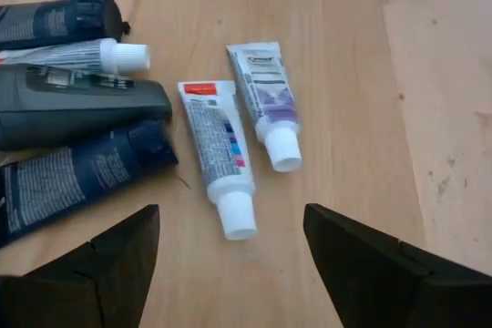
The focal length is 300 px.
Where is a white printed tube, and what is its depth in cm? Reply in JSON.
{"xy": [208, 96], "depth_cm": 18.0}
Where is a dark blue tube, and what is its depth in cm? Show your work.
Location: (54, 182)
Edge pixels: (60, 148), (86, 204)
Span in the image = √((86 − 60)² + (204 − 148)²) = 62 px
Physical span ≈ 3.2 cm
Distance from the camera = focal length × physical span / span in the image = 300 × 3.2 / 62 = 15.5 cm
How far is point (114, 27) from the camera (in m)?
0.192
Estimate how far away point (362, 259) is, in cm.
7.4
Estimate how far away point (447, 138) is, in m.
0.177
